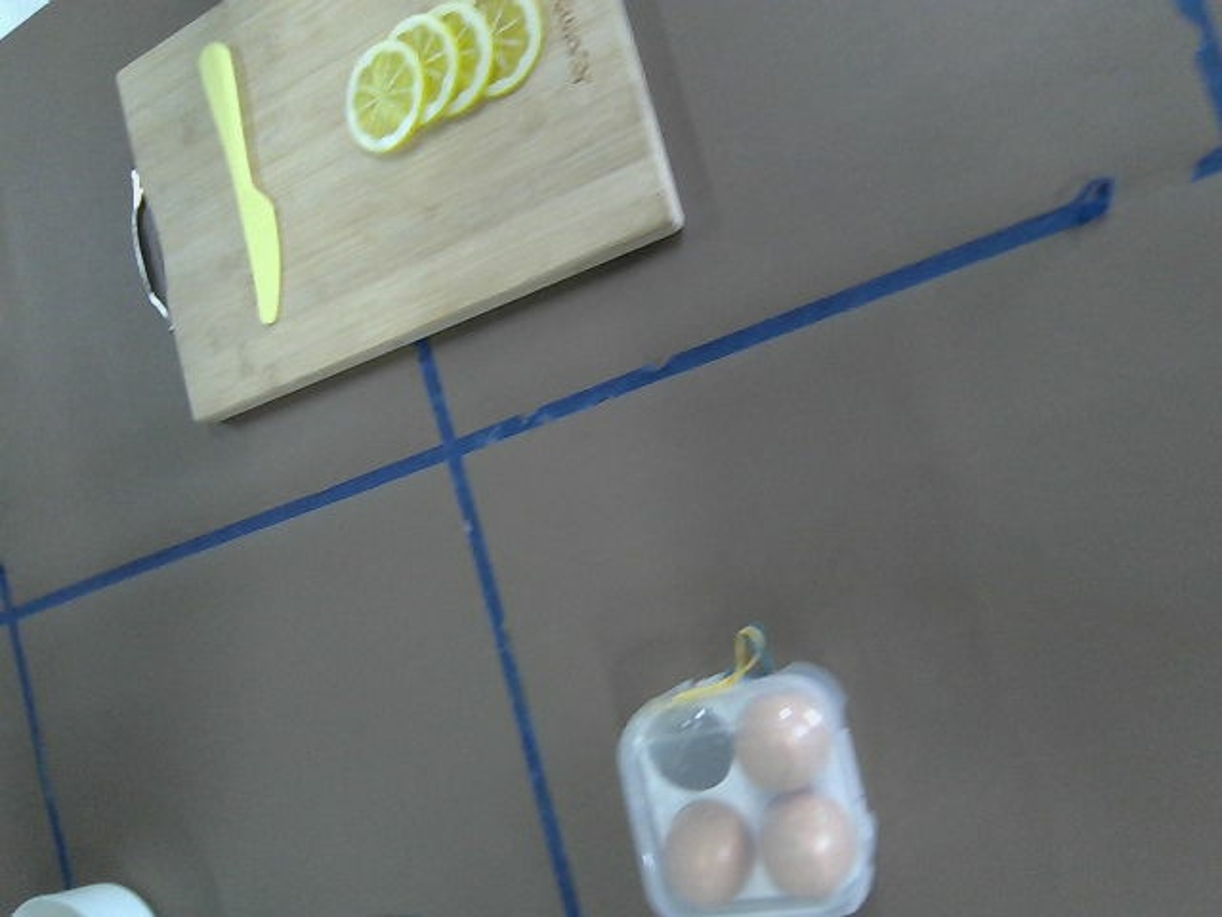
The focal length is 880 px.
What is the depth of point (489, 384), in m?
0.503
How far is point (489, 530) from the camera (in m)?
0.506
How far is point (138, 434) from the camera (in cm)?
60.4
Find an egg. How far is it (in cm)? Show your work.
Pixel: (711, 851)
Edge pixels: (665, 853), (753, 853)
Size in the image = 753 - 665 = 88 px
Actual size ≈ 4.1 cm
Distance from the camera = focal length · actual size / size in the image = 880 · 4.1 / 88 = 41.0 cm
